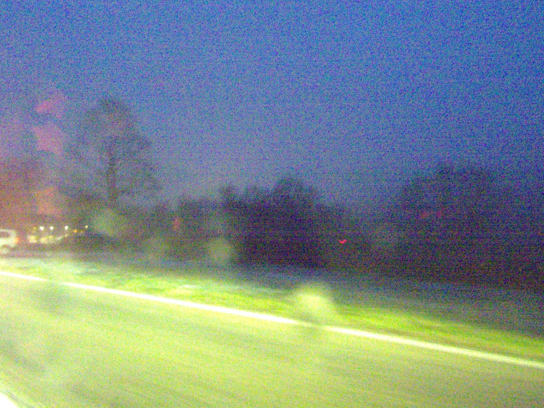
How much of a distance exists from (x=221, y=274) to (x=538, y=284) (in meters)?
11.2

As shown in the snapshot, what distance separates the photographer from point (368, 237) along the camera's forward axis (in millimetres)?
20823

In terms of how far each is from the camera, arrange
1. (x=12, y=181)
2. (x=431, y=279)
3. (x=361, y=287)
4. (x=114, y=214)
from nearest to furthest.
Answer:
1. (x=361, y=287)
2. (x=431, y=279)
3. (x=12, y=181)
4. (x=114, y=214)

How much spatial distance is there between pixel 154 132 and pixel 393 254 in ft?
58.1

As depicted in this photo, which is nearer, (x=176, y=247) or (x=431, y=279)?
(x=431, y=279)

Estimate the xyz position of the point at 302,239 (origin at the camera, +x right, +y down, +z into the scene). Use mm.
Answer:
(1945, 2217, 26844)

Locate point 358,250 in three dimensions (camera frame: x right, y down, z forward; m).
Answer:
(4.19, 2.24, 20.73)

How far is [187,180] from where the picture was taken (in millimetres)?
2448

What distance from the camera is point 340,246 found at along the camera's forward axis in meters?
24.7

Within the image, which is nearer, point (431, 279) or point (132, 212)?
point (431, 279)

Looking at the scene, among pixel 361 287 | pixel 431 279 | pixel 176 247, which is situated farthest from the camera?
pixel 176 247

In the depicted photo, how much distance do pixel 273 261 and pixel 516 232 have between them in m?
12.9

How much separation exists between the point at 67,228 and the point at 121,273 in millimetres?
29237

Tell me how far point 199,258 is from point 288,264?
660cm

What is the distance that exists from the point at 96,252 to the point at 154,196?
11025 mm

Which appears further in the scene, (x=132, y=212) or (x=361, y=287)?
(x=132, y=212)

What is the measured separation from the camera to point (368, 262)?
802 inches

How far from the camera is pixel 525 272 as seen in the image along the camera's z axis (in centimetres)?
1508

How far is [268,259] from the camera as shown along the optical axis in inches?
1004

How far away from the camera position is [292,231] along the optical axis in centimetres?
2985

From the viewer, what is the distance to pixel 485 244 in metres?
16.4

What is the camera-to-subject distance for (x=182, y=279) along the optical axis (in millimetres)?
12477

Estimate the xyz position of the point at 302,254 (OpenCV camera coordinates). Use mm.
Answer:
(1784, 2871, 24556)
